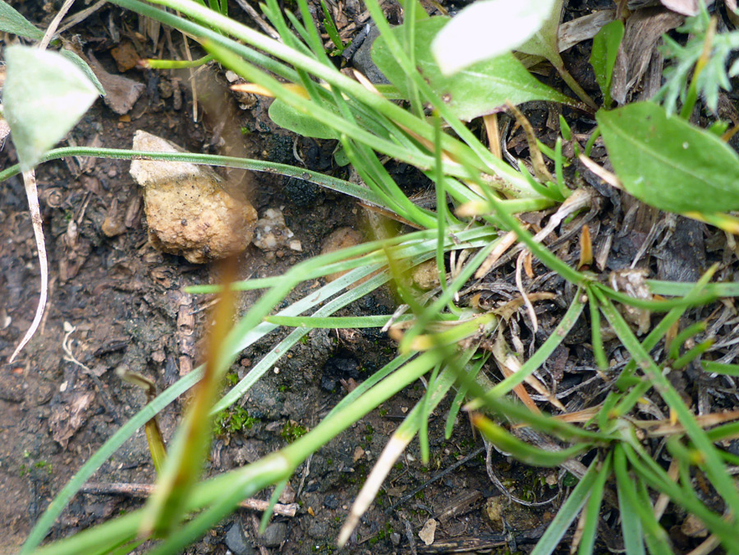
For the thin twig seen at column 150, row 490, the width is 0.002 metres.
For the white rock fragment seen at column 190, row 205, the width is 0.017 metres.
For the broad oval green leaf seen at column 467, row 81, the width is 0.014 metres.
